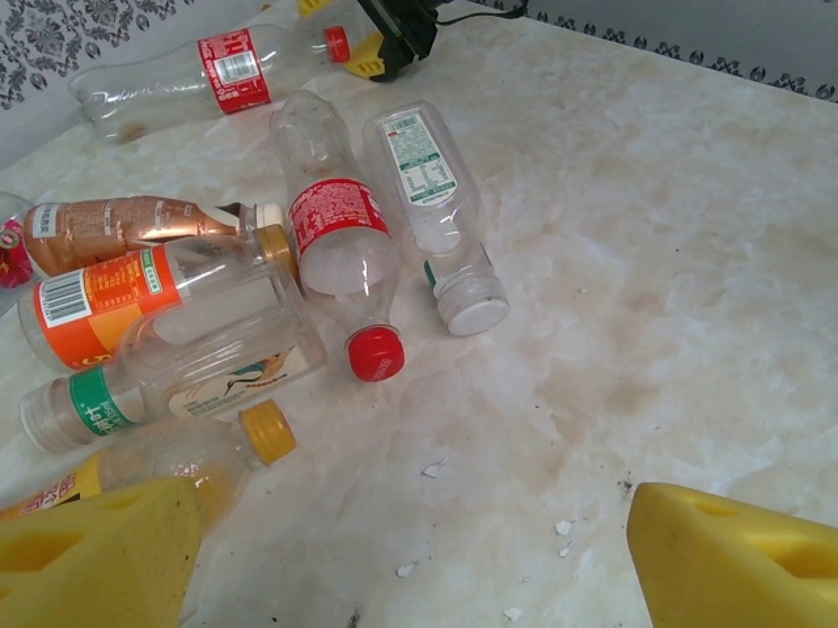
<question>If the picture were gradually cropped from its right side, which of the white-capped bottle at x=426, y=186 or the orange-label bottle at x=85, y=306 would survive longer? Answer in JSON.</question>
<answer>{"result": "the orange-label bottle"}</answer>
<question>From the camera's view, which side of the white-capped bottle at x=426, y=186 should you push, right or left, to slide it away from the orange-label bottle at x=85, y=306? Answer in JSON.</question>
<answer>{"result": "left"}</answer>
